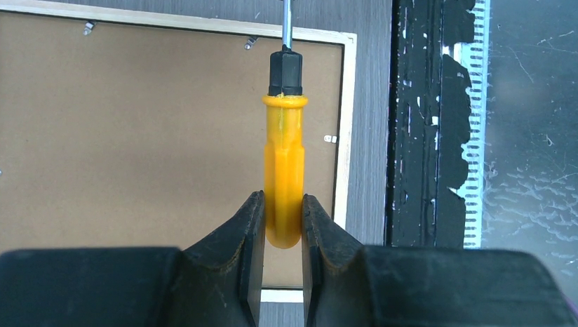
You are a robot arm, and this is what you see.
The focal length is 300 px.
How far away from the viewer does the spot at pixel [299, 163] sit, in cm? 13.1
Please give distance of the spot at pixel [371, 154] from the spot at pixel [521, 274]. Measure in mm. 375
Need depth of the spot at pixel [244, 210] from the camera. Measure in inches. 4.5
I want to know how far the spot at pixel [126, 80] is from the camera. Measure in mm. 356
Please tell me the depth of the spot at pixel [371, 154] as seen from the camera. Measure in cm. 39.8
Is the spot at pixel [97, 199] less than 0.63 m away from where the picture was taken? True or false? true
